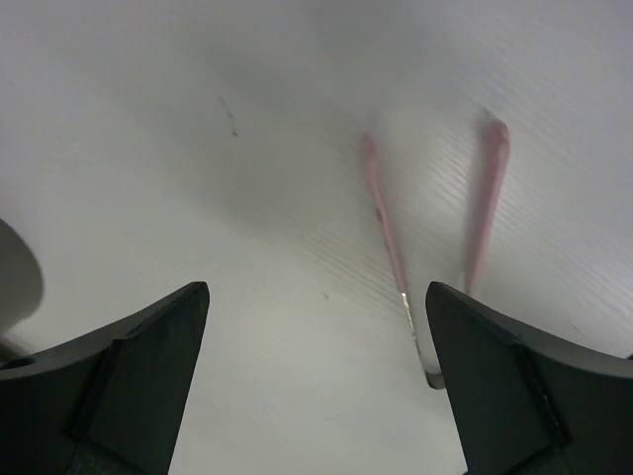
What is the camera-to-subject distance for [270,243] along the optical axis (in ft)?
0.829

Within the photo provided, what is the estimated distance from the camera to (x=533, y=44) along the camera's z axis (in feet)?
0.623

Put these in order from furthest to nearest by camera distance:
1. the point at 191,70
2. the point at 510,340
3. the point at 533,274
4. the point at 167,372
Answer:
the point at 533,274 > the point at 191,70 > the point at 167,372 > the point at 510,340

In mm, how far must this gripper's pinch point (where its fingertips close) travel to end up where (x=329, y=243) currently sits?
100

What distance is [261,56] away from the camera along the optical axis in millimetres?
208

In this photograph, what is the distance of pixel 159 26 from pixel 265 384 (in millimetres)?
251

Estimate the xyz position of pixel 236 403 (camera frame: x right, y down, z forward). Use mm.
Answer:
(-68, 132, 315)

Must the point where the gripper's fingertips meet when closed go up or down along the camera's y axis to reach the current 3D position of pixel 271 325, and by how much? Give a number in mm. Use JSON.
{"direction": "down", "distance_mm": 41}

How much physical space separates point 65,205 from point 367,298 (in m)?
0.214

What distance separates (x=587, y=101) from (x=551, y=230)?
0.072 meters

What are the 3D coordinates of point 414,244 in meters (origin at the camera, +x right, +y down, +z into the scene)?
(0.059, 0.002, 0.241)

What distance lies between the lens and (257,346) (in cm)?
28.9

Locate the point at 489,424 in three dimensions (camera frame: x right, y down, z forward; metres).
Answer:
(0.043, 0.046, 0.097)

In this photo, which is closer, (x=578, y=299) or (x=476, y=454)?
(x=476, y=454)

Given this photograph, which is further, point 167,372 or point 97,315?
point 97,315

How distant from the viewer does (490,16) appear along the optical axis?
187 mm

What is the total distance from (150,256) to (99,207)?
4.6 cm

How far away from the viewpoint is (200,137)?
0.753ft

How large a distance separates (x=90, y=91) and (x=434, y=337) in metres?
0.232

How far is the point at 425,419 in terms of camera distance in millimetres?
297

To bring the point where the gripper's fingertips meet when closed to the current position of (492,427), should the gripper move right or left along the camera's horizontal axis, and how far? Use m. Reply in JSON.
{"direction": "right", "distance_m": 0.045}

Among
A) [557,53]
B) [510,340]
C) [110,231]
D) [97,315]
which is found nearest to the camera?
[510,340]

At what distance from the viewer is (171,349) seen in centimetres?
11.4

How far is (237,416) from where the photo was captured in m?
0.321

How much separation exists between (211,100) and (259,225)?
0.079 metres

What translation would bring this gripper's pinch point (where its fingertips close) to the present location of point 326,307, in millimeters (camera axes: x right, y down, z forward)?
(6, 26, 118)
